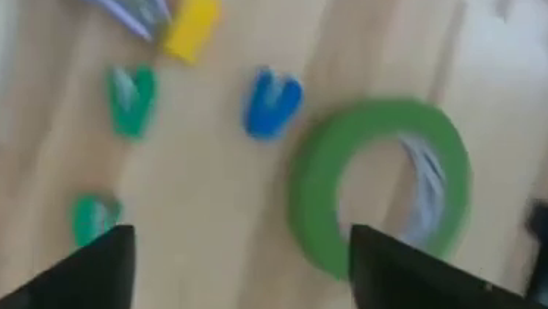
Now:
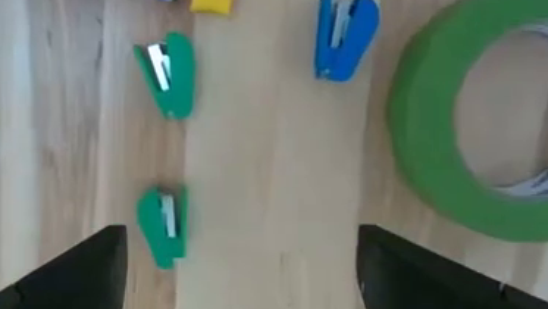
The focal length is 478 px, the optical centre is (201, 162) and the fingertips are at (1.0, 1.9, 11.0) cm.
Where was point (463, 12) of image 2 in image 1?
[358, 113]
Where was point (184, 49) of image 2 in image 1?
[148, 81]
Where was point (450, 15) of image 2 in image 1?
[349, 112]
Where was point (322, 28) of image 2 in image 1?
[260, 96]
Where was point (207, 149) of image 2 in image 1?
[145, 171]
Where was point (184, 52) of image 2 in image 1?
[148, 84]
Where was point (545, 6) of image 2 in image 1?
[408, 122]
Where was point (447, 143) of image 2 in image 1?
[329, 207]
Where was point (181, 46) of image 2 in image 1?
[147, 79]
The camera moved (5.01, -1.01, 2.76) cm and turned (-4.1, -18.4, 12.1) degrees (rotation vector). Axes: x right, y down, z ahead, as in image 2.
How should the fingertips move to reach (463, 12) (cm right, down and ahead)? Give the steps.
Match in image 1: (358, 113)
Lens distortion: small
Without the rotation = (358, 113) rotated by (4.1, 18.4, -12.1) degrees = (536, 10)
Disparity in x = 536 - 463 = 73 px
Pixels from centre = 536 - 201 = 335 px
Depth = (focal length · move right - pixels from centre · move ahead) / disparity = (478 · 5.01 - 335 · 2.76) / 73 = (2394.78 - 924.6) / 73 = 1470.18 / 73 = 20.1 cm
Right of the camera = (x - centre x) · depth / focal length = (463 - 201) · 20.1 / 478 = 11.0 cm
Down from the camera = (y - centre y) · depth / focal length = (12 - 162) · 20.1 / 478 = -6.3 cm
From the fingertips = (right, down, depth) - fingertips = (11.0, -6.3, 20.1) - (1.0, 1.9, 11.0) = (10.0, -8.2, 9.1) cm
Between the fingers? no
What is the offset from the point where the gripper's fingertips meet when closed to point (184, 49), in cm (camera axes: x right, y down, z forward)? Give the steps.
Match in image 1: (148, 81)
Lens distortion: small
Without the rotation = (148, 81) rotated by (4.1, 18.4, -12.1) degrees = (282, 41)
Disparity in x = 282 - 184 = 98 px
Pixels from centre = 282 - 201 = 81 px
Depth = (focal length · move right - pixels from centre · move ahead) / disparity = (478 · 5.01 - 81 · 2.76) / 98 = (2394.78 - 223.56) / 98 = 2171.22 / 98 = 22.2 cm
Right of the camera = (x - centre x) · depth / focal length = (184 - 201) · 22.2 / 478 = -0.8 cm
Down from the camera = (y - centre y) · depth / focal length = (49 - 162) · 22.2 / 478 = -5.2 cm
From the fingertips = (right, down, depth) - fingertips = (-0.8, -5.2, 22.2) - (1.0, 1.9, 11.0) = (-1.8, -7.1, 11.2) cm
Between the fingers? no
